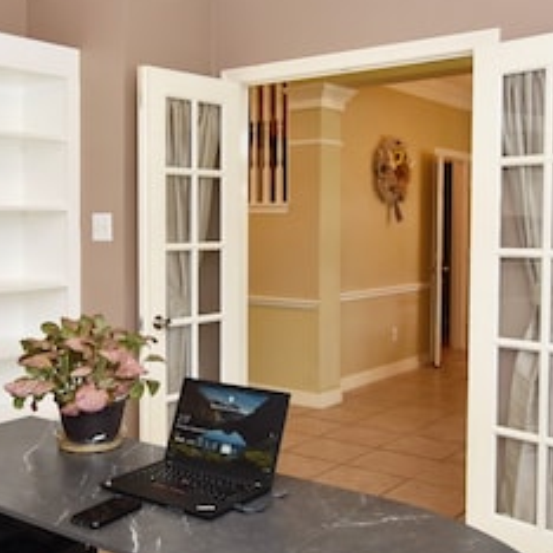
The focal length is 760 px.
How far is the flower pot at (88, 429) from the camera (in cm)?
204.3
